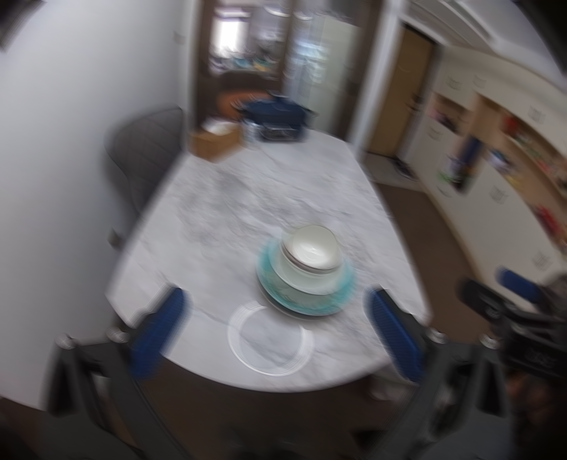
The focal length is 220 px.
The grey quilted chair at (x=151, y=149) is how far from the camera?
I'd say 911 mm.
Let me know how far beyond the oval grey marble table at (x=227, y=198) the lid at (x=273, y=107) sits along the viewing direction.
242 mm.
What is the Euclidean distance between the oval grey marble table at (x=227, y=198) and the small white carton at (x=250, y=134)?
Roughly 378 mm.
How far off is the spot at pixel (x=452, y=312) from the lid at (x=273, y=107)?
Around 1966 mm.
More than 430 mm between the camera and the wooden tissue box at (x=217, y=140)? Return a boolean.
True
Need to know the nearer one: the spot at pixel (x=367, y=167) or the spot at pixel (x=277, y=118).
The spot at pixel (x=277, y=118), I think.
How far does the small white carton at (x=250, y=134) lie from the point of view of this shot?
Its depth is about 876 mm.
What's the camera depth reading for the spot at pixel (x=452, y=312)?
Estimated at 1266 mm.
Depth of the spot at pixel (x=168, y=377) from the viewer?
It's roughly 832 mm from the lens.
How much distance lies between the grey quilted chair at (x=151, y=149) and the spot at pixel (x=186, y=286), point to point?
Around 820 mm, point to point.
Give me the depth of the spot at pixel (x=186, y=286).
Approximately 438 mm.
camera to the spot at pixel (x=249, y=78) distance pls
The camera is 1729 mm from the spot at pixel (x=249, y=78).
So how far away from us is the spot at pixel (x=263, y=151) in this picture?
It's 910 mm away.
